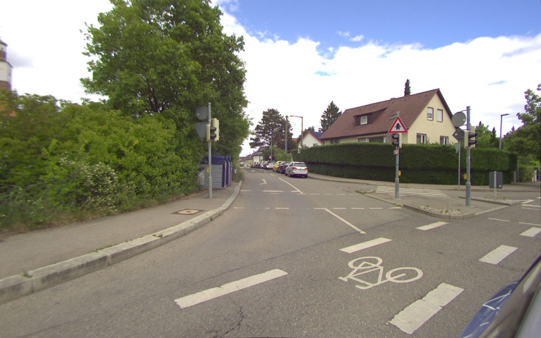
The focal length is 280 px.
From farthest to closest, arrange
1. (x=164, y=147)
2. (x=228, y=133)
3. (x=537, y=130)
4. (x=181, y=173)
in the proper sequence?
(x=537, y=130), (x=228, y=133), (x=181, y=173), (x=164, y=147)

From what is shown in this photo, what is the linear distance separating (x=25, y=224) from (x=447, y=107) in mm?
36879

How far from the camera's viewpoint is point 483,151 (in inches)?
850

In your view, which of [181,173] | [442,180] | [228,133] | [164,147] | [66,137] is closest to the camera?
[66,137]

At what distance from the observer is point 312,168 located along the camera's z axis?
33.7 m

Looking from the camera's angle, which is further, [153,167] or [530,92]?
[530,92]

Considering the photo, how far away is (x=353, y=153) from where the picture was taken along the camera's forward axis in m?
23.9

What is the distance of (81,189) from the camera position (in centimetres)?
651

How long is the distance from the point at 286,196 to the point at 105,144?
25.0 feet

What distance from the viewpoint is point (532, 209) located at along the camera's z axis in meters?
10.1

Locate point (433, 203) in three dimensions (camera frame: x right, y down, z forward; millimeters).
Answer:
(6464, 1394, 10840)

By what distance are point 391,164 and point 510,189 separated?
7609mm

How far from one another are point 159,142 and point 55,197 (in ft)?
11.6

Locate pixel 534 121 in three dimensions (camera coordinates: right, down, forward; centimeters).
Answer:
(2360, -378, 2465)

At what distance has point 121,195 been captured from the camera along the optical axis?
7.42 meters

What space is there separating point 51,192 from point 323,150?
82.0ft

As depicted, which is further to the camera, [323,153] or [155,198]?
[323,153]

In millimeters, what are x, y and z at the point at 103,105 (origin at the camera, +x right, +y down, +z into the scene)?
(-6079, -2141, 10386)

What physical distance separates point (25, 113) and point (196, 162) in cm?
639

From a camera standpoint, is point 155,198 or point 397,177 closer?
point 155,198

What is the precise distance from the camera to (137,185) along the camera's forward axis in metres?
8.43

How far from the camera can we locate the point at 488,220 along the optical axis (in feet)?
26.1

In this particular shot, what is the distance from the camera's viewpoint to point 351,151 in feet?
78.8
